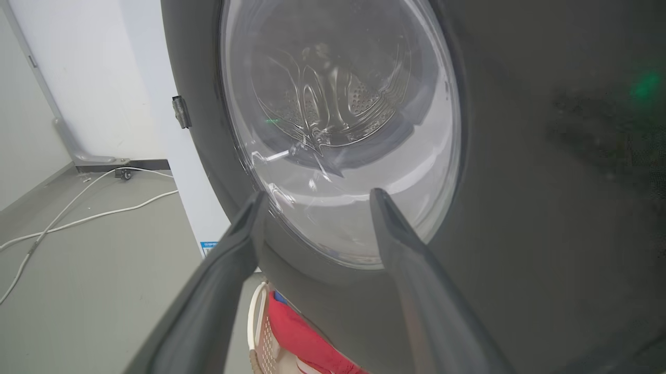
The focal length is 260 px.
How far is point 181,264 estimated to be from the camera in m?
0.686

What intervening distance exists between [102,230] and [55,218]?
219 millimetres

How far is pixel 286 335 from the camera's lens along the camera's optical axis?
1.410 ft

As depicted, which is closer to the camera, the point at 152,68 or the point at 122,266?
the point at 152,68

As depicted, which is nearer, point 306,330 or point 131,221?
point 306,330

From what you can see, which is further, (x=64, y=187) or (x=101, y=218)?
(x=64, y=187)

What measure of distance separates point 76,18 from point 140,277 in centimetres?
84.4

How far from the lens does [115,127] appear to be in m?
0.972

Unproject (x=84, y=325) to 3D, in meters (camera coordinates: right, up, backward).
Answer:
(-0.555, -0.330, -0.538)

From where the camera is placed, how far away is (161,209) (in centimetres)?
88.7

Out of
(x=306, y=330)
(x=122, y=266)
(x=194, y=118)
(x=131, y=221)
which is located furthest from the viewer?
(x=131, y=221)

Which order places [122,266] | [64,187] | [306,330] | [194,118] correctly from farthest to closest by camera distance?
1. [64,187]
2. [122,266]
3. [306,330]
4. [194,118]

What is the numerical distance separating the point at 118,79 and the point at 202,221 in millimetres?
749

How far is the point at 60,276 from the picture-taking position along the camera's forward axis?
2.118 feet

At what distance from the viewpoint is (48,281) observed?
63.0 centimetres

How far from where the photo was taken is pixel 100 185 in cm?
100.2

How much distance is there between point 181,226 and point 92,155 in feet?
1.998

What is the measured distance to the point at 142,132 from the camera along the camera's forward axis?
3.270 feet

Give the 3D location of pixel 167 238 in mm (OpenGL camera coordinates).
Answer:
(-502, -180, -772)

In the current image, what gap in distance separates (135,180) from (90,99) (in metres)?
0.339

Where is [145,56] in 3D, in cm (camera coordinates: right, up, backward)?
(-26.6, 17.8, -35.6)

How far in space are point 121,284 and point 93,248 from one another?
20.6 cm

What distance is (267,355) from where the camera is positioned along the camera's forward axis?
0.422 meters
